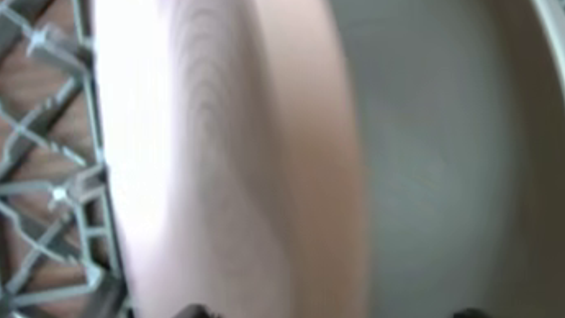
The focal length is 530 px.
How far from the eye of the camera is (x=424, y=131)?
0.150m

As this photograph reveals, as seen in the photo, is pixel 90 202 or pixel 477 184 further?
pixel 90 202

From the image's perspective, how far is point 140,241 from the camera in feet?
0.717

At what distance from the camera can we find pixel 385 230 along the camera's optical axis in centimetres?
17.4

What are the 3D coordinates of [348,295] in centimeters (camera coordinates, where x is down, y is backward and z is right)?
(2.2, -8.5, 1.1)

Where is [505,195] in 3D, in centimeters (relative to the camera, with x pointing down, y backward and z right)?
(0.9, -12.3, 5.4)

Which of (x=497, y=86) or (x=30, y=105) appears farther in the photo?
(x=30, y=105)

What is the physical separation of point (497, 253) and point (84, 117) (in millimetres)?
205

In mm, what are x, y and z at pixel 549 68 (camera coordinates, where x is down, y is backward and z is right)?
(-17, -95, 50)

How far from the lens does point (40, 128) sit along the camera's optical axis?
258mm

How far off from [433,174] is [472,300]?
0.036 m

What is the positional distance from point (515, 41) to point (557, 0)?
11mm

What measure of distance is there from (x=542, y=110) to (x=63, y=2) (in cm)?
23.2

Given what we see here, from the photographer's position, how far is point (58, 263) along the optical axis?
26.6 centimetres

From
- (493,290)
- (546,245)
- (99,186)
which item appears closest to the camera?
(546,245)

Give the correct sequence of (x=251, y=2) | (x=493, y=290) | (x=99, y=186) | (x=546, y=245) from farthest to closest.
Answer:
(x=99, y=186)
(x=493, y=290)
(x=546, y=245)
(x=251, y=2)

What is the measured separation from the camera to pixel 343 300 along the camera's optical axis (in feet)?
0.280

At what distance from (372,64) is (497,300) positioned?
0.078m

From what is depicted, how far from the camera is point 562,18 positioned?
0.321 ft

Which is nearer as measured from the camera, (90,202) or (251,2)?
(251,2)

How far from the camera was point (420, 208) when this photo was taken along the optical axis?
0.516 ft

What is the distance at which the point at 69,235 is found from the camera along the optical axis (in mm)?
265
